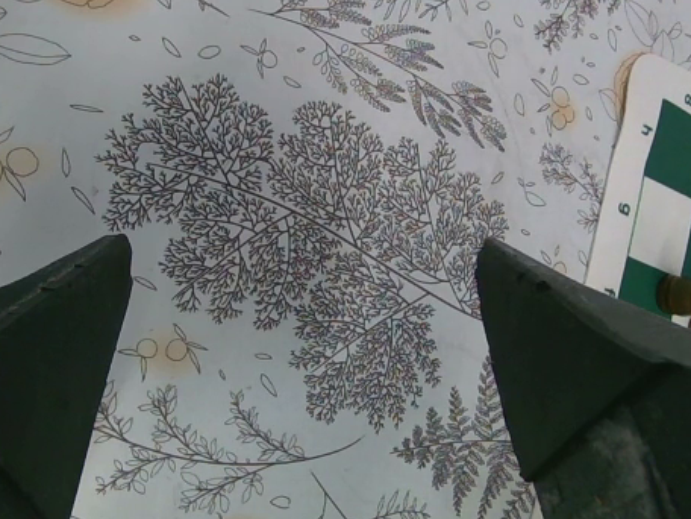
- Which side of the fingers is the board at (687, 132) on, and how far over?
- 18.0 cm right.
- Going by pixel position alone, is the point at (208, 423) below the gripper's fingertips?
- Yes.
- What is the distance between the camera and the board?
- Approx. 27.5 cm.
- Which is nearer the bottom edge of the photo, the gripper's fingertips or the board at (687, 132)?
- The gripper's fingertips.
